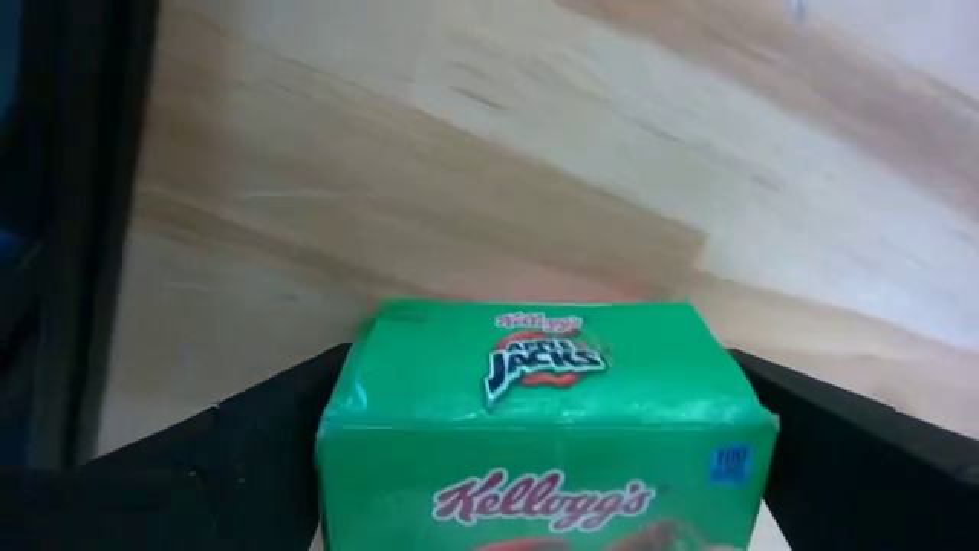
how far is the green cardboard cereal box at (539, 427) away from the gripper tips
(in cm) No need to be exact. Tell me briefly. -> 3 cm from the fingertips.
